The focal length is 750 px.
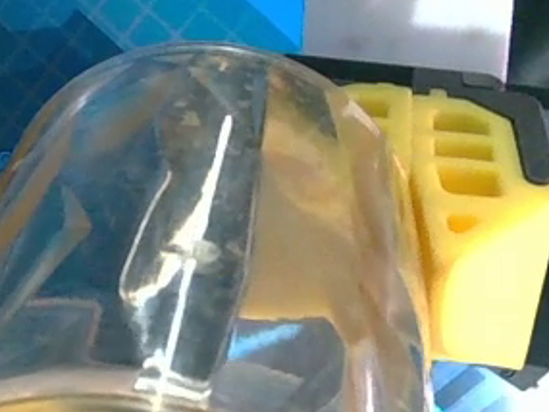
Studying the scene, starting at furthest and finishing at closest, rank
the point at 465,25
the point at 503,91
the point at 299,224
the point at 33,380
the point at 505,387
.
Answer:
the point at 505,387, the point at 465,25, the point at 503,91, the point at 299,224, the point at 33,380

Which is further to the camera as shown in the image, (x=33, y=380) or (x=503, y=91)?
(x=503, y=91)

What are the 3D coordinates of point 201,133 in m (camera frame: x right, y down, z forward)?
(-0.009, -0.009, 0.091)

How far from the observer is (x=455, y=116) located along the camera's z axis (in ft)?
0.523

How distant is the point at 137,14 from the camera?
696 mm

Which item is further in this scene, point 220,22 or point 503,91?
point 220,22

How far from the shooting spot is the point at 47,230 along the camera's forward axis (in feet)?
0.258

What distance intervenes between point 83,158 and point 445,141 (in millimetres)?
82

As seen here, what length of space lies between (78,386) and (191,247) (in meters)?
0.020

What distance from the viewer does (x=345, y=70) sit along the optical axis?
0.183 metres

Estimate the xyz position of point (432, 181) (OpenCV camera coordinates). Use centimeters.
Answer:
(2.6, -0.4, 13.4)

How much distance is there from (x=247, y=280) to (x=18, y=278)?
0.023 m

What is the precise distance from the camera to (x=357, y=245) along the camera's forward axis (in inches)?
3.58

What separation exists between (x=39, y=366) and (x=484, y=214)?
8.4 cm

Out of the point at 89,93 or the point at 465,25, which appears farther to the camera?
the point at 465,25

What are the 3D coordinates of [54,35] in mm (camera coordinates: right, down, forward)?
(-212, -165, 706)

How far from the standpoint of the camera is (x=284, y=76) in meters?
0.109

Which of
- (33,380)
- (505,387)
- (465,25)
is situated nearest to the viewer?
(33,380)

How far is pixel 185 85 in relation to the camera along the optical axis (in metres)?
0.100

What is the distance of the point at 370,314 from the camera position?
0.276 feet

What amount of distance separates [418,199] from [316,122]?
0.107ft

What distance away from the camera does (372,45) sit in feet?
0.654
